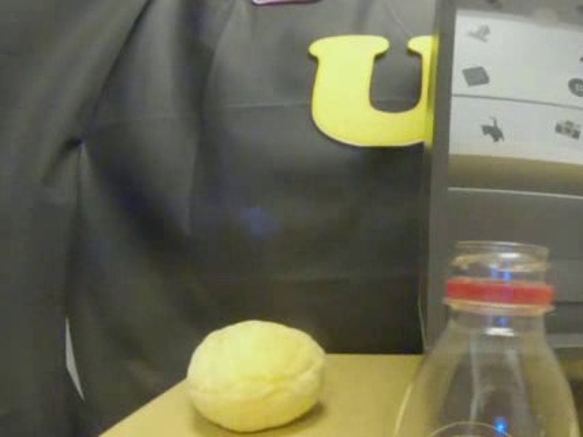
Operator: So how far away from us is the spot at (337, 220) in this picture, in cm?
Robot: About 82.7 cm
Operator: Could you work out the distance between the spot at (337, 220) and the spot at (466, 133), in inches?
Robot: About 11.7 in
